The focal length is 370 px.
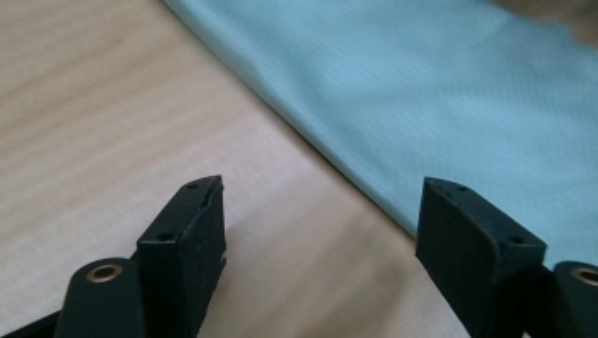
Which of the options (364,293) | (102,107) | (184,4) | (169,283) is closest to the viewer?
(169,283)

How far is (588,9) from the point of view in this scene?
18.7cm

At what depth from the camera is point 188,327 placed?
67mm

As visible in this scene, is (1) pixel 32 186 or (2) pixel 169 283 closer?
(2) pixel 169 283

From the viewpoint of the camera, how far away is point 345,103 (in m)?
0.139

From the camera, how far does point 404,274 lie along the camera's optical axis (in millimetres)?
111

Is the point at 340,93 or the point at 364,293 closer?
the point at 364,293

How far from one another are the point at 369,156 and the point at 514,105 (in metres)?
0.068

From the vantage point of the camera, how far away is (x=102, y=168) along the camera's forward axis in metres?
0.116

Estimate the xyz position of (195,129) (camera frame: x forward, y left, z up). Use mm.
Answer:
(127, 36, 14)

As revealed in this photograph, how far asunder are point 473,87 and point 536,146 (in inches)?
1.28

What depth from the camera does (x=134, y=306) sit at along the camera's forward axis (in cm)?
5.5

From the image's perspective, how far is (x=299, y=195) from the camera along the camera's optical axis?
120 millimetres

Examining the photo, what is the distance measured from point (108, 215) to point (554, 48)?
193 millimetres

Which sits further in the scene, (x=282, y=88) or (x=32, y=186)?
(x=282, y=88)

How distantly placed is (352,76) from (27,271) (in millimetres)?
125

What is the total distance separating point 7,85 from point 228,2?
0.088 metres

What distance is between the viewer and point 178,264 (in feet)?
0.210

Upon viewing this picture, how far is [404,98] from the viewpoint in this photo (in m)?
0.143

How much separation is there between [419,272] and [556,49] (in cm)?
12.7

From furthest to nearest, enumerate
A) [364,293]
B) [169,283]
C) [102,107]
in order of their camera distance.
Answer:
[102,107], [364,293], [169,283]

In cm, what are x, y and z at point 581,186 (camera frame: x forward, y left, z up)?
(13.5, -10.2, -0.7)

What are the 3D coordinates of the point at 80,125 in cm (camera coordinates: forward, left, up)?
(12.3, 7.5, 1.5)
